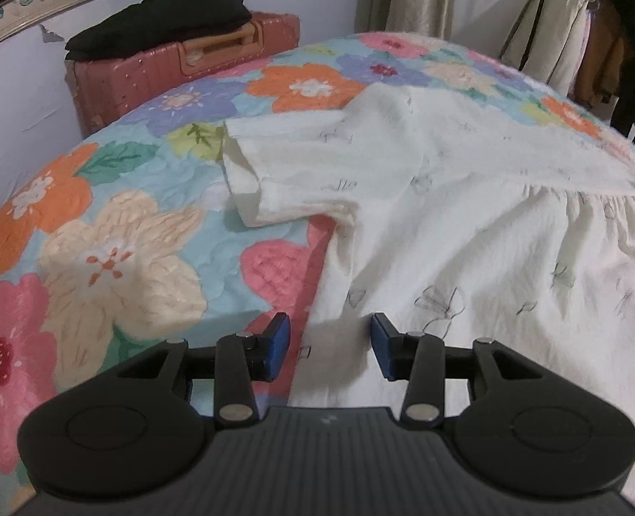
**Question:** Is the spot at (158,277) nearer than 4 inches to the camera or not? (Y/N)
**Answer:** N

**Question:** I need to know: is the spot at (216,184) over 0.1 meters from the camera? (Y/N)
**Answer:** Y

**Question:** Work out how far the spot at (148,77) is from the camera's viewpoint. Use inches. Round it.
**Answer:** 14

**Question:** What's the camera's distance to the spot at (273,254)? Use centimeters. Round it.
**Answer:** 22

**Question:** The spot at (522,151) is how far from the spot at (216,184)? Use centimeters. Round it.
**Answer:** 35

